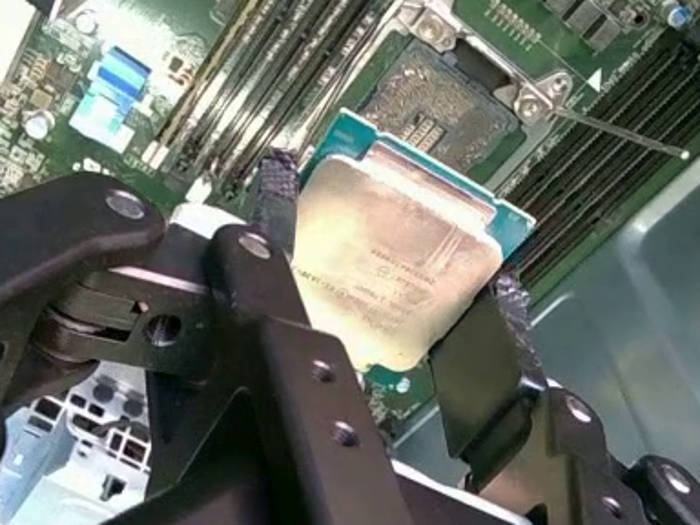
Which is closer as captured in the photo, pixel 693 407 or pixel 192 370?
pixel 192 370

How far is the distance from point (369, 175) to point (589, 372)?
6.70 inches

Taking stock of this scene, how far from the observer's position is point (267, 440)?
7.7cm

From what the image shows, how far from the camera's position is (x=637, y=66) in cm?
26.5

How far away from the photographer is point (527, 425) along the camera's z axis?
122 millimetres

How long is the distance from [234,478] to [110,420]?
0.30 meters

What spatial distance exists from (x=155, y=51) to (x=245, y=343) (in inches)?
7.91

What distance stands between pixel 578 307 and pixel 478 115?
0.292 feet

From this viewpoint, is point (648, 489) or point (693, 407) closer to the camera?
point (648, 489)

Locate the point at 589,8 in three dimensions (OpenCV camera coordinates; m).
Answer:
(0.080, -0.085, 0.251)

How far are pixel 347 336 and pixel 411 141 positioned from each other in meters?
0.14

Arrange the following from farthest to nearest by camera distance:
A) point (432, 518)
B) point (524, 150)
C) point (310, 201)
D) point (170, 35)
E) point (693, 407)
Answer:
1. point (524, 150)
2. point (170, 35)
3. point (693, 407)
4. point (310, 201)
5. point (432, 518)

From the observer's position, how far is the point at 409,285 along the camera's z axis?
148mm

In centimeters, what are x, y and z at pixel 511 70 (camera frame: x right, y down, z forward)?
(5.7, -6.8, 26.4)

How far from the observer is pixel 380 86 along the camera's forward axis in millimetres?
267

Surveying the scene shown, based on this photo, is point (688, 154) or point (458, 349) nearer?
point (458, 349)

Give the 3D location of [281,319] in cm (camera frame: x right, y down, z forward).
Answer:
(-0.9, 0.8, 9.7)

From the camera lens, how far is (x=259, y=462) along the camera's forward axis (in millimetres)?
78

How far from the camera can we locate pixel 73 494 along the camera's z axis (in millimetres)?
267

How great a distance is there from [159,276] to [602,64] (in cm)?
21.4

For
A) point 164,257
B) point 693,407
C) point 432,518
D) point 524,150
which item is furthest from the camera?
point 524,150

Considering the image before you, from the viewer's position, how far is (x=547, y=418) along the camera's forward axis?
11.6 cm

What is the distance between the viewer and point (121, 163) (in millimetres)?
286
